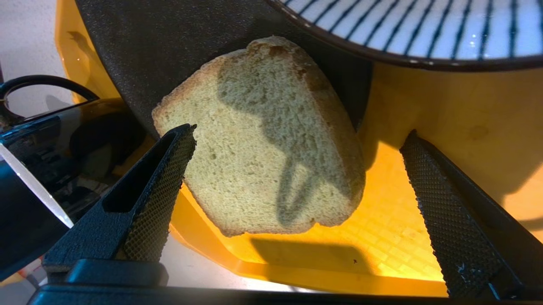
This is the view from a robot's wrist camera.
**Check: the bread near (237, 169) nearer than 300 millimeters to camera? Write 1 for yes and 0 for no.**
1

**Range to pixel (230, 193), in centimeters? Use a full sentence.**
From the viewpoint of this photo, pixel (230, 193) is 16.8 centimeters away.

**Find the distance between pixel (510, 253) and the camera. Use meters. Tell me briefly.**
The depth of pixel (510, 253) is 0.066 meters.

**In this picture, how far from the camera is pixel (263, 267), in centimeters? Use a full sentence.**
The estimated depth of pixel (263, 267) from the camera is 27.5 centimeters.

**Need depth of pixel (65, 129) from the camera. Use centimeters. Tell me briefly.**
Pixel (65, 129) has a depth from the camera of 19.1 centimeters.

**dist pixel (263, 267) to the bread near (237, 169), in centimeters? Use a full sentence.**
The distance from pixel (263, 267) to the bread near (237, 169) is 16.4 centimeters.

